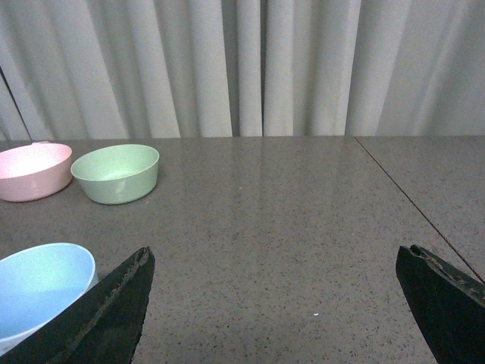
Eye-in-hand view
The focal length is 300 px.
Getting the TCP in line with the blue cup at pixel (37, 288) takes 16.5 centimeters left and 11.2 centimeters down.
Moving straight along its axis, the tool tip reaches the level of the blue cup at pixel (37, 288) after 8.2 centimeters.
